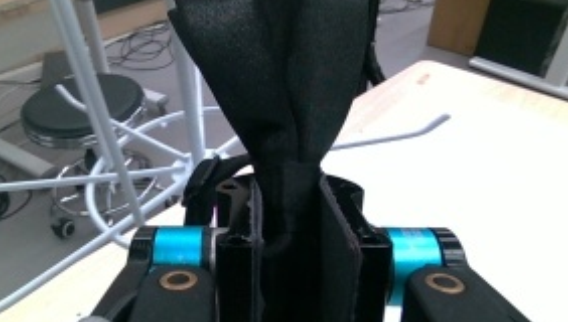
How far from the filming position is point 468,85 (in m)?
0.729

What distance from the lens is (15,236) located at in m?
1.313

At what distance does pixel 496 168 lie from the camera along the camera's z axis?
0.530 meters

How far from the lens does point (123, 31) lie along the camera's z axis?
261.3 cm

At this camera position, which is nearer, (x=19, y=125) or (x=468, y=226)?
(x=468, y=226)

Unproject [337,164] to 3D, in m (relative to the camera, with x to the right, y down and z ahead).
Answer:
(0.062, 0.005, 0.530)

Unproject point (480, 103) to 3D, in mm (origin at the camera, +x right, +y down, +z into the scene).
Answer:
(275, -80, 651)

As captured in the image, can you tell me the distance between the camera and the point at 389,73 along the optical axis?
2.190 metres

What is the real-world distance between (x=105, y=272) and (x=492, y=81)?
0.646 m

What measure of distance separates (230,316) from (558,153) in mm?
586

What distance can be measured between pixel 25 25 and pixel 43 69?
1.721 ft

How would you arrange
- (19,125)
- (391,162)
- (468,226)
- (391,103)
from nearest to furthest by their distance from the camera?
(468,226) < (391,162) < (391,103) < (19,125)

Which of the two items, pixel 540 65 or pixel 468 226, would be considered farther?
pixel 540 65

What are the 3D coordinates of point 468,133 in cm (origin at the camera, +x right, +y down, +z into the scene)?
(23.4, -3.4, 58.7)

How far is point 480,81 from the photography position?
737mm

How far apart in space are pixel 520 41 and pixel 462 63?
0.839ft

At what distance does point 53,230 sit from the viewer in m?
1.306

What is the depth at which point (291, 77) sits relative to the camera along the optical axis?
0.315 feet

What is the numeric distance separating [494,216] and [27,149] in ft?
5.628

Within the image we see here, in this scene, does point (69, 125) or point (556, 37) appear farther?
point (556, 37)

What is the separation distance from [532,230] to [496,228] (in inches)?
1.36

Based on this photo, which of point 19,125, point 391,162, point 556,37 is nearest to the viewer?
point 391,162

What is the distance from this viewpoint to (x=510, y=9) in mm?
2054
